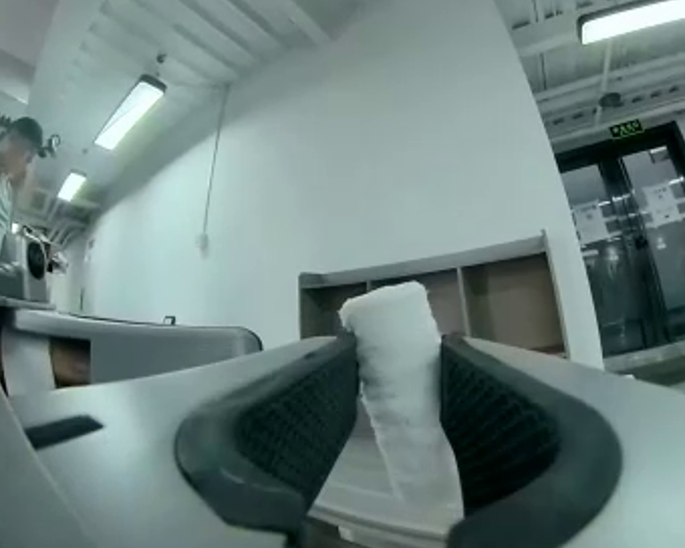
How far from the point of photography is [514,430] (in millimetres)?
71

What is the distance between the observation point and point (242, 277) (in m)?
1.62

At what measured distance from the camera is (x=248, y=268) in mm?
1597

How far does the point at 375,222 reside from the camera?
1.17m

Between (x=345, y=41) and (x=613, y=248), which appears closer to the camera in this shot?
(x=345, y=41)

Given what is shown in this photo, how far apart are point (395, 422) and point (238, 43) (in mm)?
2326

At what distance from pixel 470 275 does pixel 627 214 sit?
326.3cm

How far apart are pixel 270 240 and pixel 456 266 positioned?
96.3cm

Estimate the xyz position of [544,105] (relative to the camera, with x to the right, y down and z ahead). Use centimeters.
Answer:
(179.5, -142.5, 203.7)

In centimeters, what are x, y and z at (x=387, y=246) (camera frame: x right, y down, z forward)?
(16.6, -9.7, 112.6)

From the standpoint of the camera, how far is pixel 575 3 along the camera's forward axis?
43.89 inches

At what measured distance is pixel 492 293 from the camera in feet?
2.94

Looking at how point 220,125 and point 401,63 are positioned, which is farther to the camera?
point 220,125

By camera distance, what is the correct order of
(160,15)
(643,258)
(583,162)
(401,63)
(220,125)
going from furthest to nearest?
(583,162) > (643,258) > (220,125) > (160,15) > (401,63)

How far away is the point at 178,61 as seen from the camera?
5.772 ft

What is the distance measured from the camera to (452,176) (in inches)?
38.81

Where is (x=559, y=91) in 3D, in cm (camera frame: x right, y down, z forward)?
(182.6, -146.5, 184.4)

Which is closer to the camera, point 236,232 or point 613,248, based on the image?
point 236,232

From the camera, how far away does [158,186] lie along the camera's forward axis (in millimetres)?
2511

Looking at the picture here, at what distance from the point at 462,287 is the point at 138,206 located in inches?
121.94

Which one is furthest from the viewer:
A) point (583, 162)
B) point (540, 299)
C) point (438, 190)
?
point (583, 162)

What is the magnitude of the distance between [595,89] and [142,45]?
3.63m

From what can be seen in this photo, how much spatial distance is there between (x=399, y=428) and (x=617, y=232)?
3938 millimetres
